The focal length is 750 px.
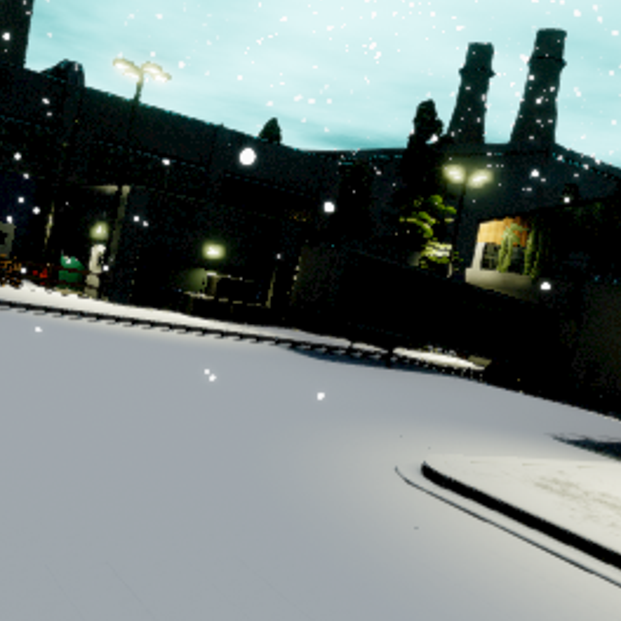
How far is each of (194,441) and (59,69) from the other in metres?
29.9

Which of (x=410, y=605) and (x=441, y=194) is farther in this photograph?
(x=441, y=194)

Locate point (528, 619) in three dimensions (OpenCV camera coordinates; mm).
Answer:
(2002, 2916, 7968)

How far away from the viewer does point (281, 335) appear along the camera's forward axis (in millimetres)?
31969

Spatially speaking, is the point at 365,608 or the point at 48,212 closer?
the point at 365,608

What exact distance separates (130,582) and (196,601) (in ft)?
1.91

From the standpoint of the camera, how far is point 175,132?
130 ft

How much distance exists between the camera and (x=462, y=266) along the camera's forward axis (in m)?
63.9

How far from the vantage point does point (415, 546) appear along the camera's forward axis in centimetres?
934

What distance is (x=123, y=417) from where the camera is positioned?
40.7 feet

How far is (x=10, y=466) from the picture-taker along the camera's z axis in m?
8.67

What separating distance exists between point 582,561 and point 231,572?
4916 millimetres

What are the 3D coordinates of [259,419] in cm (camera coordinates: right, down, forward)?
(-107, 203, 1470)

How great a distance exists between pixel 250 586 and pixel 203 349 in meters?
17.1

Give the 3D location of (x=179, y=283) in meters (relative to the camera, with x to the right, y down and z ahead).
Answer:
(-5.86, -1.26, 32.51)

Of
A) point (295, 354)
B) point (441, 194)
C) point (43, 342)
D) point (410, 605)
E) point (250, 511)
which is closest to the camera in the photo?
point (410, 605)

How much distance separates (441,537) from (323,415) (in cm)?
694

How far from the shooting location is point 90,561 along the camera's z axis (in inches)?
265

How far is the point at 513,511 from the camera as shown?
37.1 ft

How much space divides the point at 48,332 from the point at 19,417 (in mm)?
9810

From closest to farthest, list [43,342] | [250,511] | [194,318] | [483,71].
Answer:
1. [250,511]
2. [43,342]
3. [194,318]
4. [483,71]

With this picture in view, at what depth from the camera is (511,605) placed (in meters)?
8.23
